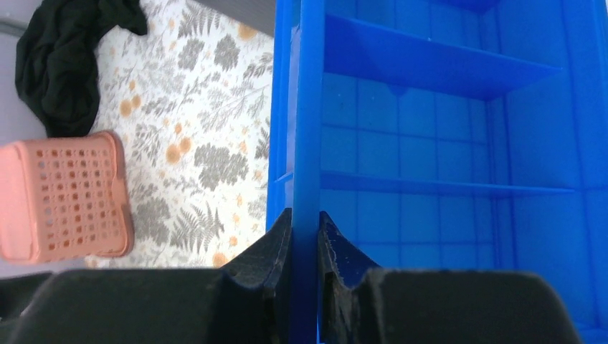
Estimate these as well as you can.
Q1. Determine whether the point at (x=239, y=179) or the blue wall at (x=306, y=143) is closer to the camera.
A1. the blue wall at (x=306, y=143)

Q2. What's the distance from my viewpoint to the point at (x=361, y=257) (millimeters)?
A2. roughly 85 mm

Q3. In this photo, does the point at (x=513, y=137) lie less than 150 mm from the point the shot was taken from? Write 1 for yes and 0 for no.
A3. 0

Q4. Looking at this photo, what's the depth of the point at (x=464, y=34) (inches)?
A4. roughly 10.1 in

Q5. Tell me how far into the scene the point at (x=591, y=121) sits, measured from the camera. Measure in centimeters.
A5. roughly 20.0 cm

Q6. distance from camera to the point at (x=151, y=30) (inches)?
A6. roughly 25.1 in

